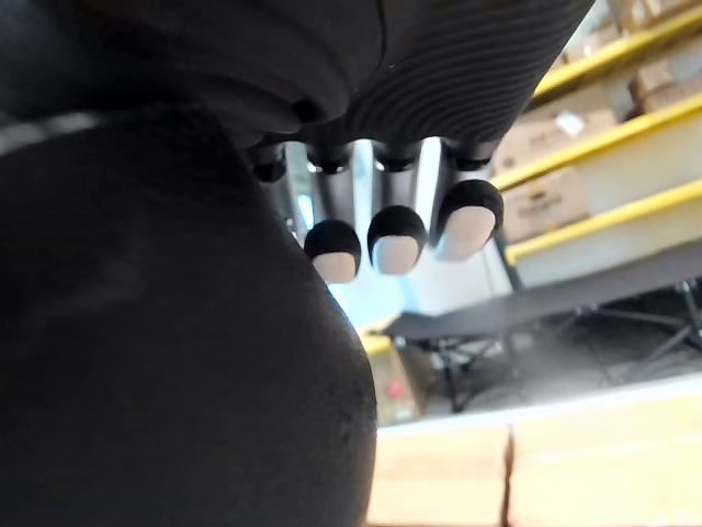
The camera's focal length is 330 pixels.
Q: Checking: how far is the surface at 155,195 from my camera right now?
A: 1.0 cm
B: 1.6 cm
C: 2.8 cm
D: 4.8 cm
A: D
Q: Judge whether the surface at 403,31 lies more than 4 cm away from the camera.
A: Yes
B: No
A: A
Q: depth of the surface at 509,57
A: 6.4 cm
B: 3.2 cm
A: A
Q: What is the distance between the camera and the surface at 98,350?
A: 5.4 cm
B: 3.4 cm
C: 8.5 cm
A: A
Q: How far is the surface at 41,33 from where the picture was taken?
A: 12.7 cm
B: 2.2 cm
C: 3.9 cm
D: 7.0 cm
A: C
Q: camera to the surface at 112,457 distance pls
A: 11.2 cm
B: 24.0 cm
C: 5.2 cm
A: C
